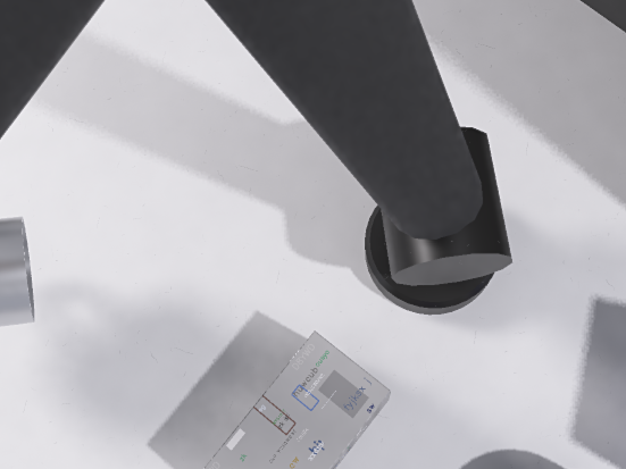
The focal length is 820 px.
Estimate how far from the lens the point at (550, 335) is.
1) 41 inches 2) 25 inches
2) 25 inches
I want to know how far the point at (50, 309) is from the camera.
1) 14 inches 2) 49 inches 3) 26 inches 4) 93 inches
3) 26 inches
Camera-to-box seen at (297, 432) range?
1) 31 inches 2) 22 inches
2) 22 inches
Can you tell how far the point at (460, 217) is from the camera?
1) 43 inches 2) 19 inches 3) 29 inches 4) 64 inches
2) 19 inches
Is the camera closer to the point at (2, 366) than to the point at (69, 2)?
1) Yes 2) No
2) No
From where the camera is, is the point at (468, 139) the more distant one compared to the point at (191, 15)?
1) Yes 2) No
2) No
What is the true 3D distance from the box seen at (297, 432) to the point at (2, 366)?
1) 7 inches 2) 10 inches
2) 10 inches
